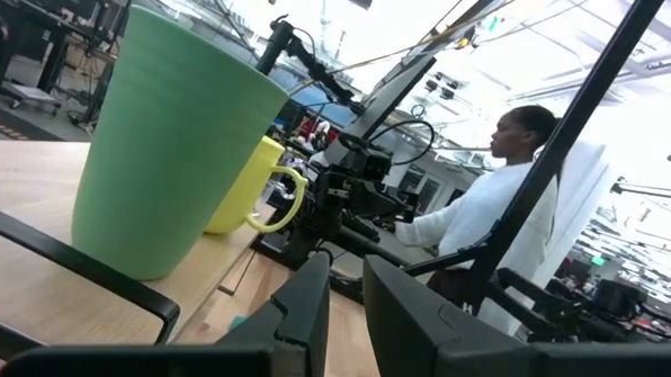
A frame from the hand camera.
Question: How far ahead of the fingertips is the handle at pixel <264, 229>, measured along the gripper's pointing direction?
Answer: 0.221 m

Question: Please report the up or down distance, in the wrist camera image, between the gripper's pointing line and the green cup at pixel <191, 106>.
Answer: 0.042 m up

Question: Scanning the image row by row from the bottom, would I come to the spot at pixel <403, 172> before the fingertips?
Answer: no

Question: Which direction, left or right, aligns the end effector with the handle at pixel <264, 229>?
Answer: left

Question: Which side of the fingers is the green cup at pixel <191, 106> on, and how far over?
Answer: 0.063 m left

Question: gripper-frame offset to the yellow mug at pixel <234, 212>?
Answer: 0.082 m left, then 0.061 m down, then 0.210 m forward

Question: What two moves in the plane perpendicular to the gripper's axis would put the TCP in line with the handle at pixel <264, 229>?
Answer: 0.058 m left, then 0.082 m down

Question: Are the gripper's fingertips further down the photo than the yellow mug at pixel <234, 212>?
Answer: yes

